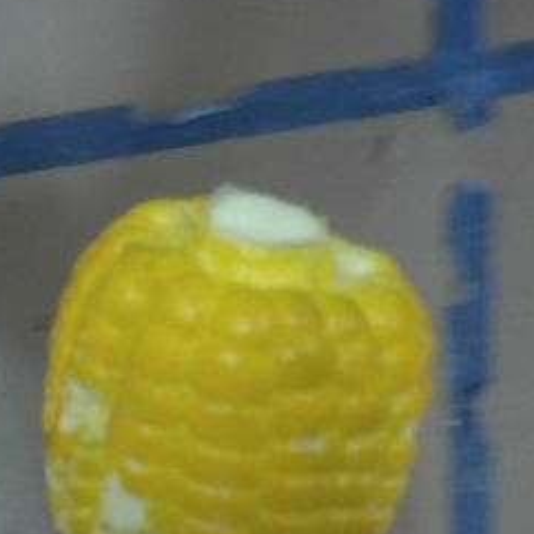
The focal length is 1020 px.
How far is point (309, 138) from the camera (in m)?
0.215
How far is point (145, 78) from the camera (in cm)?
20.8
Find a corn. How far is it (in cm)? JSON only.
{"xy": [238, 391], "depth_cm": 11.7}
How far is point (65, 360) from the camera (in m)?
0.135
